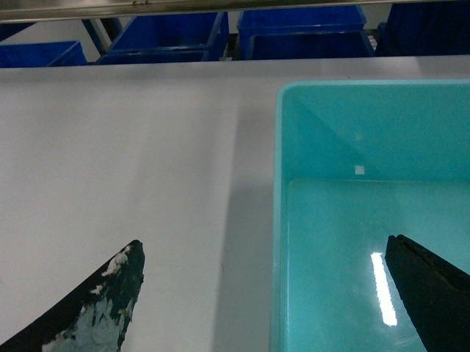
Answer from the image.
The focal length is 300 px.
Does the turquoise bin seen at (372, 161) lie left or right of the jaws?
right
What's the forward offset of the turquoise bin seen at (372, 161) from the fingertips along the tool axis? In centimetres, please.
13.0cm
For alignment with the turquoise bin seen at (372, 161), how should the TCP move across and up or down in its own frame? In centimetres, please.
right by 9.5cm; down by 3.3cm
